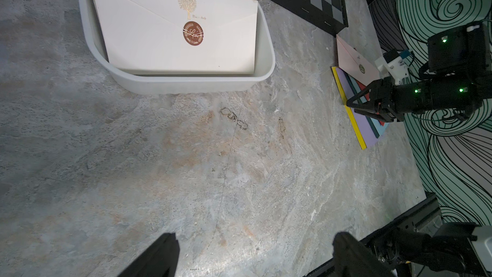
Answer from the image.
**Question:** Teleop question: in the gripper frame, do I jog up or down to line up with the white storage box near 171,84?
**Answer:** up

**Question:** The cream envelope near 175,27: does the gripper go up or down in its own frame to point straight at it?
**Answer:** up

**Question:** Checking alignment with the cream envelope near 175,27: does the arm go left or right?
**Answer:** left

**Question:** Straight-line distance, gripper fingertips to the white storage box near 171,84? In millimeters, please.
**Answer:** 216 mm

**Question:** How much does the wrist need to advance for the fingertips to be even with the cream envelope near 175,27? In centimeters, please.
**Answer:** 22.6 cm

